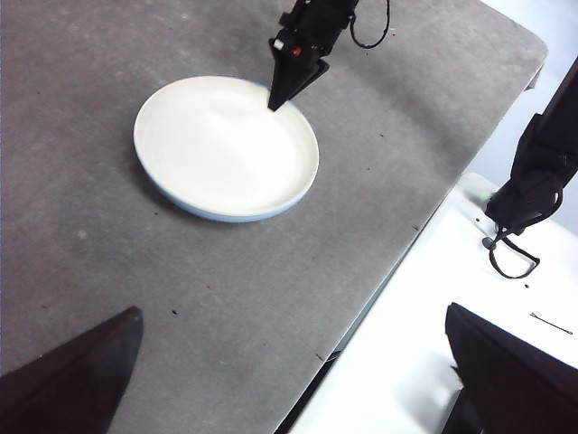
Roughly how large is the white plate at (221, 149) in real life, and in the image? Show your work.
Real span ~ 22.1 cm
Edges: (135, 149), (318, 149)
Span in pixels = 318 - 135 = 183 px
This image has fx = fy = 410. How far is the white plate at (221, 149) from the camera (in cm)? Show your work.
Distance from the camera = focal length * real span / span in pixels = 410 * 22.1 / 183 = 49.5 cm
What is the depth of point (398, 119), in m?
0.643
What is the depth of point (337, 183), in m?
0.553
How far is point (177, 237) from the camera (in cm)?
46.5
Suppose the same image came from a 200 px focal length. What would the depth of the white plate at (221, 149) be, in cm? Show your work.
Distance from the camera = focal length * real span / span in pixels = 200 * 22.1 / 183 = 24.2 cm
